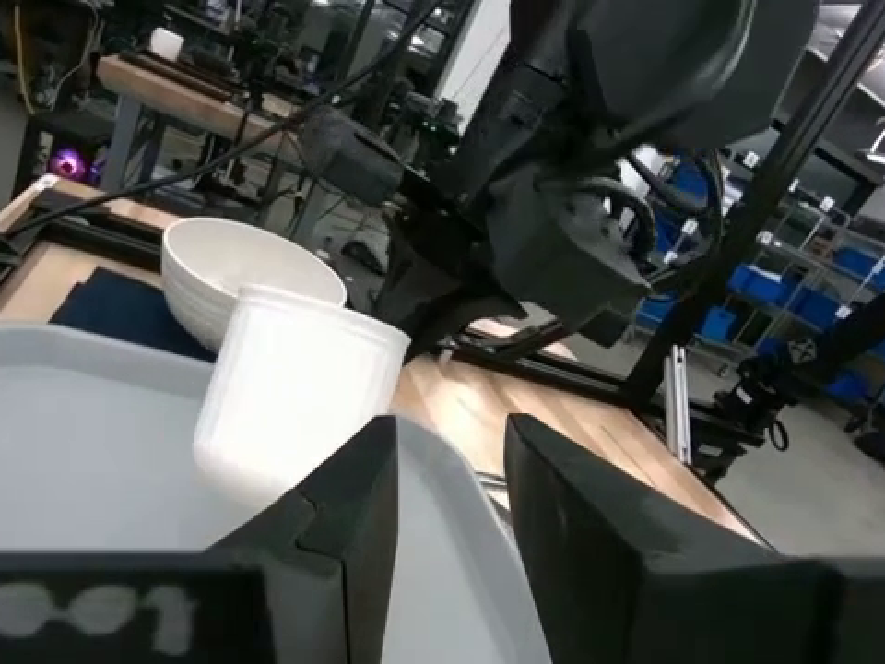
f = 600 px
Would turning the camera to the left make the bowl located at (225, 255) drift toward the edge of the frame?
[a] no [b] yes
[a] no
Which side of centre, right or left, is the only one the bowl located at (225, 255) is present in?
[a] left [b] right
[a] left
